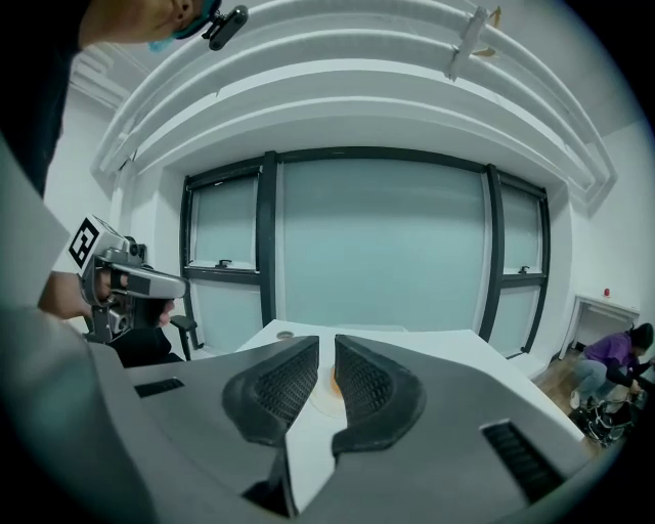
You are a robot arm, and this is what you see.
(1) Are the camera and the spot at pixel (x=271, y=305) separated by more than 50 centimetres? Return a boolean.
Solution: True
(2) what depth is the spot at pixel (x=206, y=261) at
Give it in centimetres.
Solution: 121.3 centimetres.
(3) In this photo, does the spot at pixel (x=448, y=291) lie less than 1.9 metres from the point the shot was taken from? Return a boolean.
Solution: True
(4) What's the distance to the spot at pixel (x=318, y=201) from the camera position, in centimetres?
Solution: 105.7 centimetres.
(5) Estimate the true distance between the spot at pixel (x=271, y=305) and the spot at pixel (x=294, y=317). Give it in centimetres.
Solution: 20.3 centimetres.
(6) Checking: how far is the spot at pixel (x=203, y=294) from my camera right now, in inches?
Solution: 48.3 inches.
